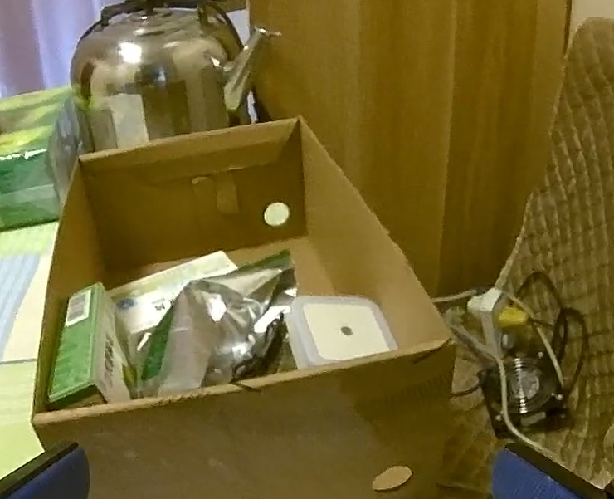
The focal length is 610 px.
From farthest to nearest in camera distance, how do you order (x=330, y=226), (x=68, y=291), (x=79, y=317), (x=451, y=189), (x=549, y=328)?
(x=451, y=189)
(x=549, y=328)
(x=330, y=226)
(x=68, y=291)
(x=79, y=317)

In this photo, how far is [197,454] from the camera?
29.7 cm

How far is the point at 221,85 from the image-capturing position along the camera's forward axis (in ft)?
2.371

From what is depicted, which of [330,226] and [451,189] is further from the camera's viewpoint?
[451,189]

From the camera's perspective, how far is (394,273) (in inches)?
15.05

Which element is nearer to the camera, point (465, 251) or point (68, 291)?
point (68, 291)

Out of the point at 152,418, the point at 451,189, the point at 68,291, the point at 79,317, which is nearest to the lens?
the point at 152,418

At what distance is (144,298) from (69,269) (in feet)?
0.322

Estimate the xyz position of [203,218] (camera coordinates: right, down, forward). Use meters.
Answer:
(-0.100, -0.030, 0.599)

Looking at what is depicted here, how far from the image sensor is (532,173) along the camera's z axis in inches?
40.87

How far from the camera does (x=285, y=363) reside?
39.7 centimetres

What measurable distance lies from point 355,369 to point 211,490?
0.105 metres

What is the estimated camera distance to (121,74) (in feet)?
2.319

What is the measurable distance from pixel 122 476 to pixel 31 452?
0.538 ft

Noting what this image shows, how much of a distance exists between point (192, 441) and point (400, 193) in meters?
0.773

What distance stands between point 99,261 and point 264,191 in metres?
0.171

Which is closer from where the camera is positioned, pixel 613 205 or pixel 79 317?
pixel 79 317

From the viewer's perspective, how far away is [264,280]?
459 millimetres

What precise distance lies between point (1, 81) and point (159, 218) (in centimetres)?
128.2

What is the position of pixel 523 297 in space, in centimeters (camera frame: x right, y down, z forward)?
(35.4, 7.5, 97.6)

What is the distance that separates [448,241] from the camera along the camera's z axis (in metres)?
1.083

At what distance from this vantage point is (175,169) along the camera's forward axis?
0.564 m

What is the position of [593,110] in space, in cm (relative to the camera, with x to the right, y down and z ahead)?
(39.2, -19.5, 77.8)
